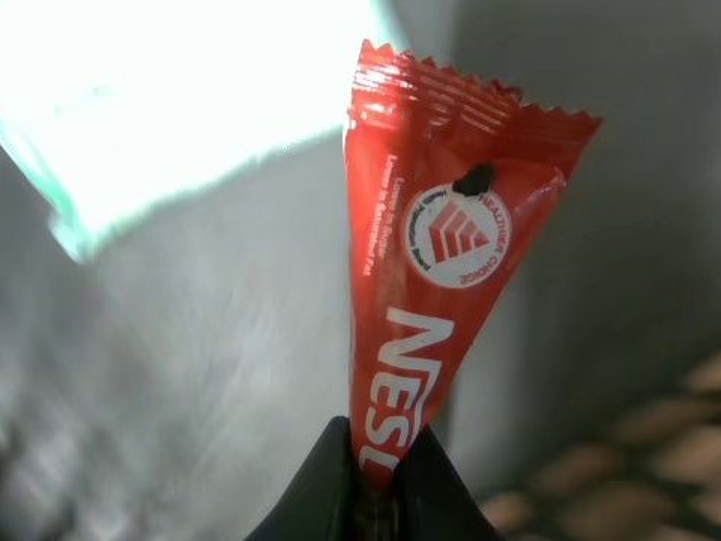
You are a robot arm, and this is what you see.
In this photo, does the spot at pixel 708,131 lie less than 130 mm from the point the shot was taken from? Nope
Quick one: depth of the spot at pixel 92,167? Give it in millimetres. 174 mm
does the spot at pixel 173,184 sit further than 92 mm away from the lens Yep
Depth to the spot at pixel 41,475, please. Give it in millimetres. 184 mm
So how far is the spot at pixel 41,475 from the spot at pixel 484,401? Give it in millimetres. 170 mm
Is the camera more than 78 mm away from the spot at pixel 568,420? Yep
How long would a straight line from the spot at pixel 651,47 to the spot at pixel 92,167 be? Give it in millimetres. 211 mm
